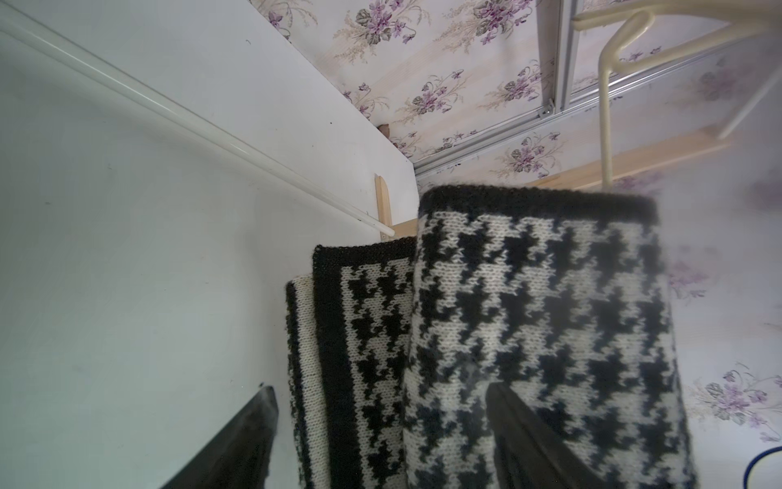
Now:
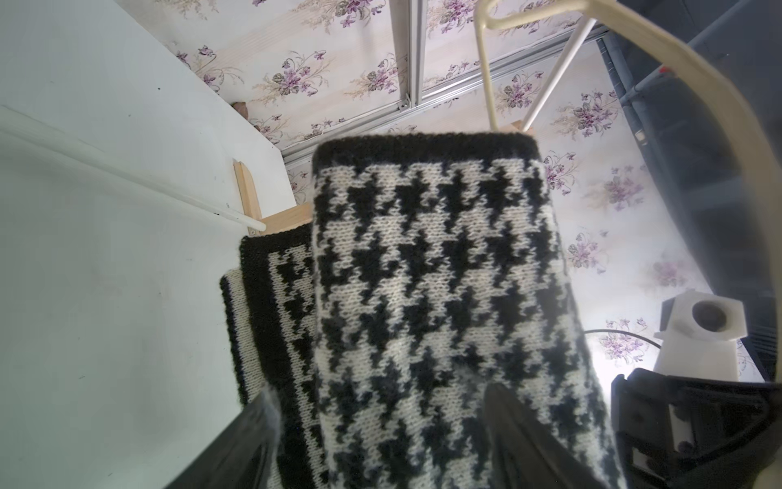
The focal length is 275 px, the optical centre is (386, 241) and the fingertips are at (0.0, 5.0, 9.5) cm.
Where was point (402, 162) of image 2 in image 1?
[513, 215]
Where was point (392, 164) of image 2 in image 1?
[503, 216]
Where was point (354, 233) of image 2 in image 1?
[460, 276]
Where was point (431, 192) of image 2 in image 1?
[540, 247]
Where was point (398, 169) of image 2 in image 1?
[510, 221]
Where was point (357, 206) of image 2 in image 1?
[466, 251]
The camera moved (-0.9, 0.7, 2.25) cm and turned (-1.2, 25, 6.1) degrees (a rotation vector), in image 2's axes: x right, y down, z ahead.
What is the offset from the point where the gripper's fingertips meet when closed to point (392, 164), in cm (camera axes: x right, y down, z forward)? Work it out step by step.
In image 1: (503, 216)
Lens distortion: small, but non-square pixels can throw off triangulation
Depth ≈ 11.2 cm
Right of the camera ≈ 0.2 cm
Down from the camera ≈ -2.9 cm
From the fingertips = (right, down, depth) - fingertips = (0.2, -2.9, 11.2) - (0.0, 5.0, 9.5) = (0.2, -7.9, 1.7) cm
Would the fingertips close on that exact spot? no
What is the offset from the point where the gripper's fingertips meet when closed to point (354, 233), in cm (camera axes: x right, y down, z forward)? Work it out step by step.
In image 1: (460, 276)
Lens distortion: small, but non-square pixels can throw off triangulation
Depth ≈ 10.6 cm
Right of the camera = (x - centre x) · depth / focal length = (354 - 386) · 10.6 / 275 = -1.2 cm
Down from the camera = (y - centre y) · depth / focal length = (233 - 241) · 10.6 / 275 = -0.3 cm
From the fingertips = (right, down, depth) - fingertips = (-1.2, -0.3, 10.6) - (0.0, 5.0, 9.5) = (-1.2, -5.3, 1.1) cm
Would the fingertips close on that exact spot? no
